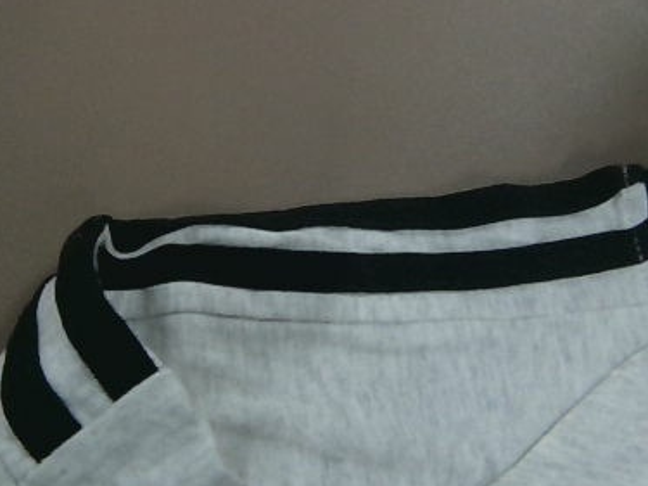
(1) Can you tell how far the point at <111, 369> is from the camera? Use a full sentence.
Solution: From the lens, the point at <111, 369> is about 0.190 meters away.
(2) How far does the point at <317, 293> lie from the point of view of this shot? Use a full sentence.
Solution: Looking through the camera, the point at <317, 293> is about 0.229 meters away.
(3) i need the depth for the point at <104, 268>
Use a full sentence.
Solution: The image puts the point at <104, 268> at a depth of 0.218 meters.
